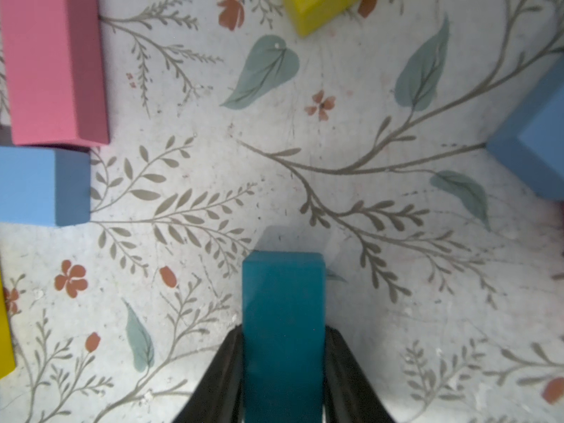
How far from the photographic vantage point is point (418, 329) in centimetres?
9.3

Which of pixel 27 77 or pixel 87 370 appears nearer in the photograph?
pixel 27 77

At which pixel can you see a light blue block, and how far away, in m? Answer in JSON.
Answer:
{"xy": [21, 183], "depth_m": 0.094}

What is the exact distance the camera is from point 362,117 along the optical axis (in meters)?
0.090

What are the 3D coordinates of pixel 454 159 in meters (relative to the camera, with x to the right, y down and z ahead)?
(0.065, -0.018, 0.087)

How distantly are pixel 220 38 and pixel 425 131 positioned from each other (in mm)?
87

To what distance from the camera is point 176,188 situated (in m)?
0.102

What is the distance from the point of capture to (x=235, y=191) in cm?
9.9

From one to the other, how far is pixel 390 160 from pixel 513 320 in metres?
0.073

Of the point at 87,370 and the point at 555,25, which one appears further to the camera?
the point at 87,370

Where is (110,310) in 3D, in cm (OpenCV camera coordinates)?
(-7.8, 4.2, 11.0)

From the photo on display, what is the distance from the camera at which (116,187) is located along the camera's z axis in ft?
0.346

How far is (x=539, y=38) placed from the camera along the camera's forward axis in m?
0.080

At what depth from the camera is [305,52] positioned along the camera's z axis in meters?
0.091

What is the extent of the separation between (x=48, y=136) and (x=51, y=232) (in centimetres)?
4.4

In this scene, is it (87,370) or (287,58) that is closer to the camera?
(287,58)

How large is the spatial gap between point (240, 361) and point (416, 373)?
0.070m

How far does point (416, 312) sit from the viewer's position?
0.093m

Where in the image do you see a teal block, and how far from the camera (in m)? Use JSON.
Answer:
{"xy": [283, 289], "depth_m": 0.082}
